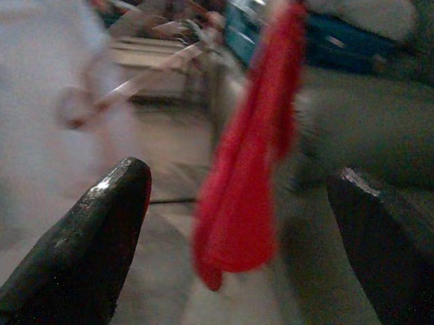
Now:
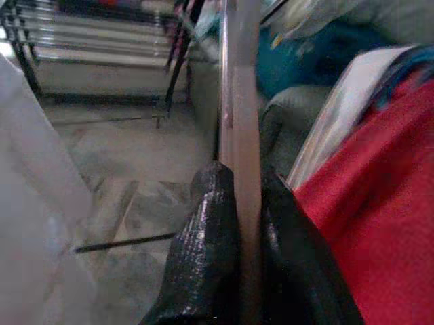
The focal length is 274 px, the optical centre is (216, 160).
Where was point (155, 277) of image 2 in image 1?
[165, 233]
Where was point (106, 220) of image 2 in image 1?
hidden
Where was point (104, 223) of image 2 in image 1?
hidden
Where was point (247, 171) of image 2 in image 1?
moved
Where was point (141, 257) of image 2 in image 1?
[154, 217]
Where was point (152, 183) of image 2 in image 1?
[167, 163]
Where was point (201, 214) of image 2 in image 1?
on the gripper
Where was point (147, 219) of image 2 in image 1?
[161, 189]
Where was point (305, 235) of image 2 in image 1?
on the gripper
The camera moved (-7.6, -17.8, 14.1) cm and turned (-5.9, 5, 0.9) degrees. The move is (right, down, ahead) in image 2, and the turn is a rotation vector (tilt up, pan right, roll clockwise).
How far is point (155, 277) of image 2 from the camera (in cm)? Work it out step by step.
Match in image 1: (165, 233)
Lens distortion: small
Corrected for the turn = (165, 233) rotated by (5.9, -5, -0.9) degrees = (142, 206)
Parallax in y = 206 - 277 = -71 px
Pixels from centre = 206 - 160 = 46 px
Depth = (focal length * move down - pixels from centre * move ahead) / parallax = (274 * (-17.8) - 46 * 14.1) / (-71) = (-4877.2 - 648.6) / (-71) = -5525.8 / (-71) = 77.8 cm
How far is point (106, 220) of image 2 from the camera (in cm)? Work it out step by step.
Match in image 1: hidden, so can't triangulate
Depth by eye ≈ 83.9 cm
